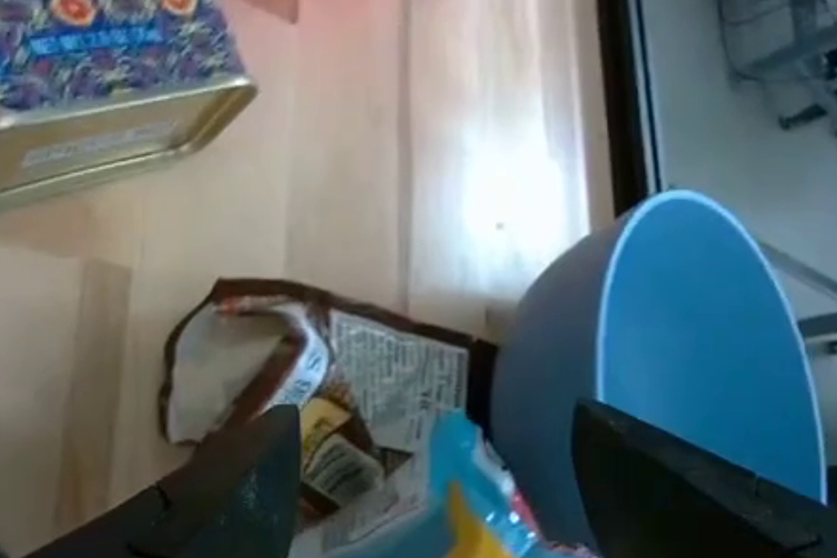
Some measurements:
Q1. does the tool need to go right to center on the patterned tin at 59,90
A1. No.

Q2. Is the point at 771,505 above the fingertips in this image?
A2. No.

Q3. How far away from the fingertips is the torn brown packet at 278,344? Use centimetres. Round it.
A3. approx 5 cm

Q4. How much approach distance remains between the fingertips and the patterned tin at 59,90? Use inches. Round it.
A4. About 1 in, forward only.

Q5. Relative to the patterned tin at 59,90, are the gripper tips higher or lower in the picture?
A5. In the picture, the gripper tips appear lower than the patterned tin at 59,90.

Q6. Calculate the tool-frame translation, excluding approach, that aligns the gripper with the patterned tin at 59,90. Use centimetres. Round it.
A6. You'd move 7 cm left and 6 cm up.

